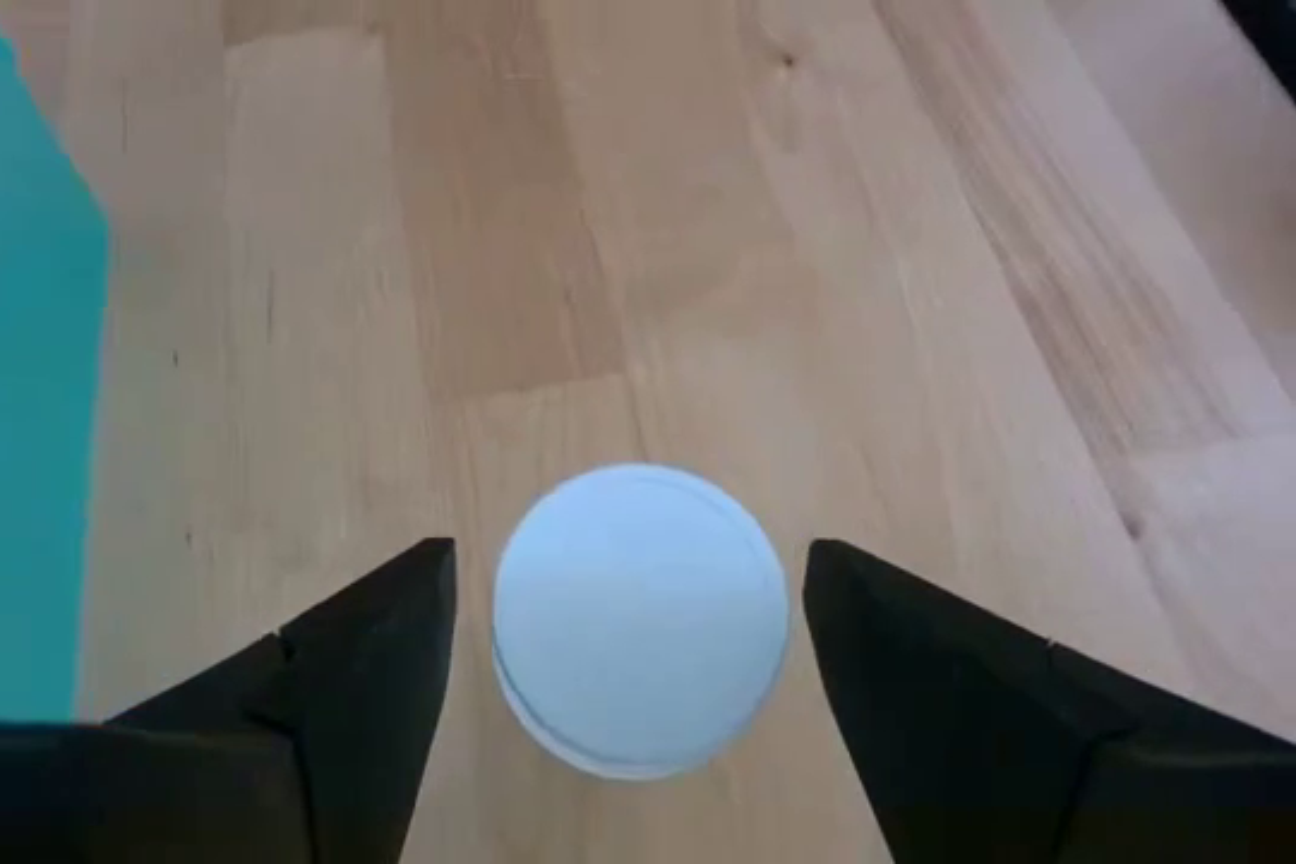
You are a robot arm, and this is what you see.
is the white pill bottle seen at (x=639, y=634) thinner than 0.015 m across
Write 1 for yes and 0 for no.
0
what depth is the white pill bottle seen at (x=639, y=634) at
Approximately 0.093 m.
